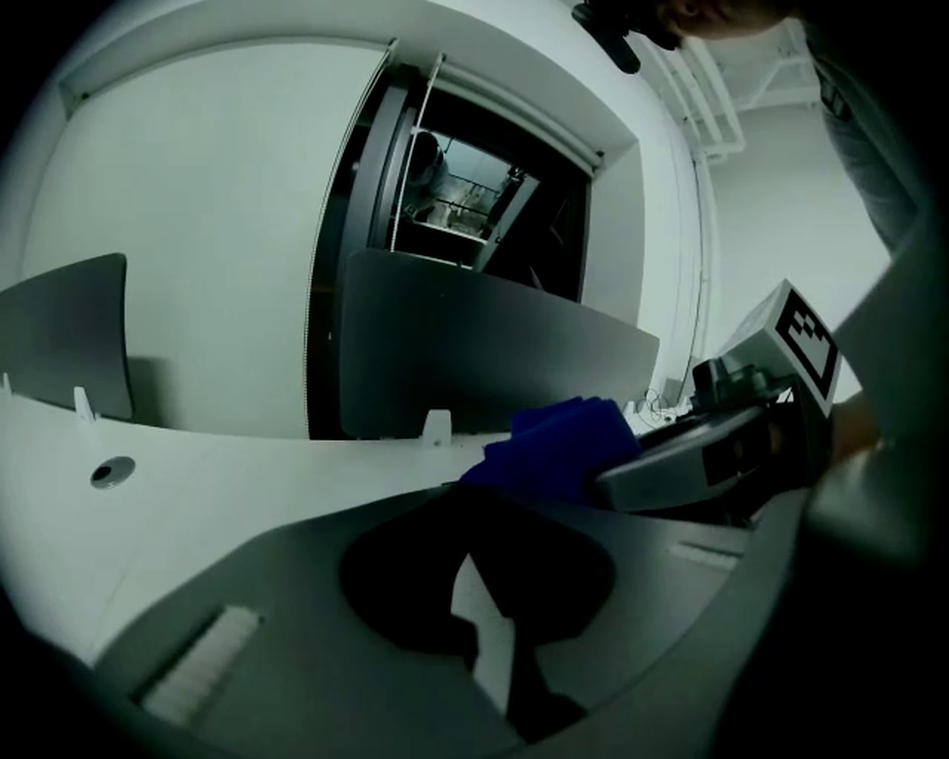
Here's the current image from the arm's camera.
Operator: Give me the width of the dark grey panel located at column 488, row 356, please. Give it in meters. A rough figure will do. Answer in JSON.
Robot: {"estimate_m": 0.24}
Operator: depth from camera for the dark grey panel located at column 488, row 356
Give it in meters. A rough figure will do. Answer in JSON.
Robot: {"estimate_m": 0.32}
